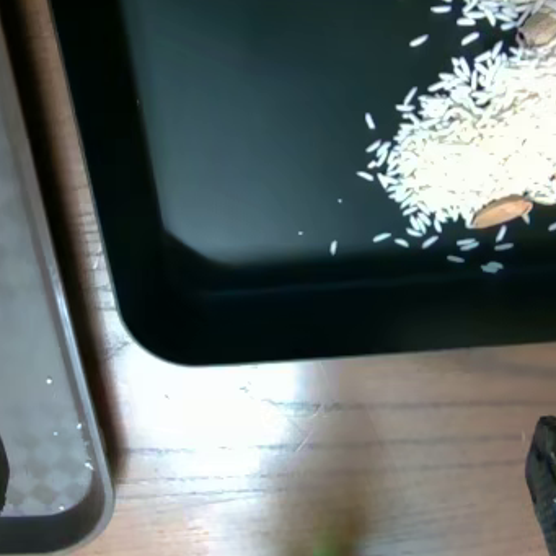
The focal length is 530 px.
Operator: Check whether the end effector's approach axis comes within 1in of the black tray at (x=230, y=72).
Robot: No.
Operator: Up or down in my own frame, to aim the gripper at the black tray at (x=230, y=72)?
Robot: up
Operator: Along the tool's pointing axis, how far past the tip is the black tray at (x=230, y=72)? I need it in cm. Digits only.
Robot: 13.0
